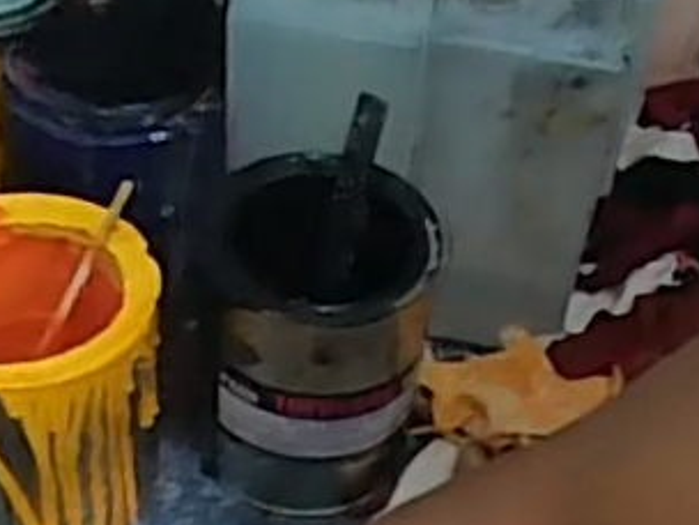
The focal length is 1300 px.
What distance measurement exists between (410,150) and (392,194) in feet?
0.102

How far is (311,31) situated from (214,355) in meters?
0.154

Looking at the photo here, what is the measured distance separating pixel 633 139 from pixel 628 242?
0.079m

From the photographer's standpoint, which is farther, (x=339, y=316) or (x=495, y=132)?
(x=495, y=132)

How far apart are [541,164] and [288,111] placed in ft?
0.418

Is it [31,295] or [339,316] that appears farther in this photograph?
[31,295]

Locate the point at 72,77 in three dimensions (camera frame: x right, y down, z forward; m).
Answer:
(-0.140, -0.094, 0.669)

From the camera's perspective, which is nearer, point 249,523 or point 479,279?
point 249,523

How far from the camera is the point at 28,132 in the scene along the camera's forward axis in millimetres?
631

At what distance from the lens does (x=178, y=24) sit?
2.206 ft

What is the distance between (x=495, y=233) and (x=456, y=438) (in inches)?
4.18

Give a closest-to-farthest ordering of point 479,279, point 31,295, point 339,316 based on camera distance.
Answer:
point 339,316 < point 31,295 < point 479,279

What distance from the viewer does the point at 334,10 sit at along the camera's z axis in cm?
60.9

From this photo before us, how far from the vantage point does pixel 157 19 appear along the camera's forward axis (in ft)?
2.204

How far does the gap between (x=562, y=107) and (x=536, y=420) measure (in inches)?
5.97

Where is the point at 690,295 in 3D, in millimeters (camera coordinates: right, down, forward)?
(189, 18, 714)

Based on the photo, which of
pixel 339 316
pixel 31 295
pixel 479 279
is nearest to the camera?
pixel 339 316

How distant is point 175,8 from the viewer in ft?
2.215

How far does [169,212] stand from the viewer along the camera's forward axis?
0.643 metres

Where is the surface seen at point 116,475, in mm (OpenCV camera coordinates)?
(-103, 94, 576)

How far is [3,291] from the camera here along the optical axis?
62.1 cm

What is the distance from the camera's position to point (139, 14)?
66.9 cm

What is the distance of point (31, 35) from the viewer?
2.143 ft
